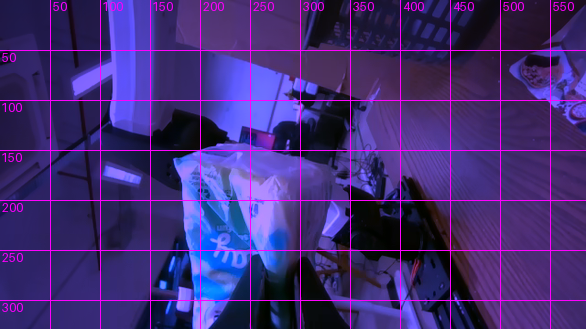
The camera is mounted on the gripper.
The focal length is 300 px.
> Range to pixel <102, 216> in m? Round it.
The depth is 4.3 m.
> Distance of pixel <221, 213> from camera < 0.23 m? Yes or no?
Yes.
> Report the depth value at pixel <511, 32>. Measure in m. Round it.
Depth: 0.4 m.
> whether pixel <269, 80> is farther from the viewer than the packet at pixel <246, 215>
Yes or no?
Yes.
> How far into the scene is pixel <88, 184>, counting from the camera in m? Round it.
The camera is 3.9 m from pixel <88, 184>.
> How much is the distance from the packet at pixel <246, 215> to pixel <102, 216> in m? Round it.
I'd say 5.1 m.
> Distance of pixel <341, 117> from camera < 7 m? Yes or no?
Yes.
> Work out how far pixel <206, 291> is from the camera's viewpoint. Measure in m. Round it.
The camera is 0.1 m from pixel <206, 291>.
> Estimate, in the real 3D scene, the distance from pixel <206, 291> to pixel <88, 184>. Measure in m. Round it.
Around 4.6 m, point to point.
